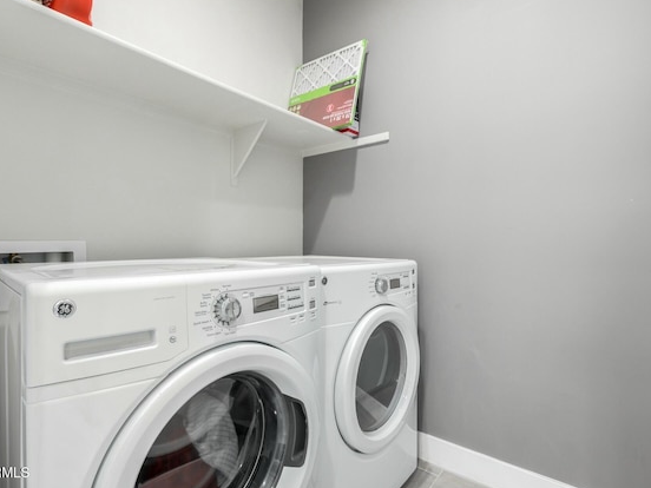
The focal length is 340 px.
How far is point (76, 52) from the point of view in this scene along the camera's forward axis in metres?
1.01

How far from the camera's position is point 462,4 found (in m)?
1.52

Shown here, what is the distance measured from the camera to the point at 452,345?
1540 millimetres

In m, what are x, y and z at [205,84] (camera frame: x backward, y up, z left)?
(-1.19, 0.56, 0.42)

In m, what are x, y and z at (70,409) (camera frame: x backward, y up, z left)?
(-0.53, -0.26, 0.40)

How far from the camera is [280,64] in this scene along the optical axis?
197 cm

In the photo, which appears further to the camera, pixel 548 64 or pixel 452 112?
pixel 452 112

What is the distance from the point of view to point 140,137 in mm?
1364

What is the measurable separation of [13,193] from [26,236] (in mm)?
136

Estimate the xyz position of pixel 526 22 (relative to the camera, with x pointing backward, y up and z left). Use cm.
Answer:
(-136, 88, -80)

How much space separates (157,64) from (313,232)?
3.89ft

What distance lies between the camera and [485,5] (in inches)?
57.6

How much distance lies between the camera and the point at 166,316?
2.09ft

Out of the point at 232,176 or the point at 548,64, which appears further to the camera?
the point at 232,176

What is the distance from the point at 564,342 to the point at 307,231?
1.35 m

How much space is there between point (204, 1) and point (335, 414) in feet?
5.99

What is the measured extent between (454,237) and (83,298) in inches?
54.4

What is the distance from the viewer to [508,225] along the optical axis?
4.59ft

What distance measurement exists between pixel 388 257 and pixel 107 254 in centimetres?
122

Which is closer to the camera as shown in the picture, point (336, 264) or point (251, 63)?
point (336, 264)

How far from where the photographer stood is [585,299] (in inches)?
48.9
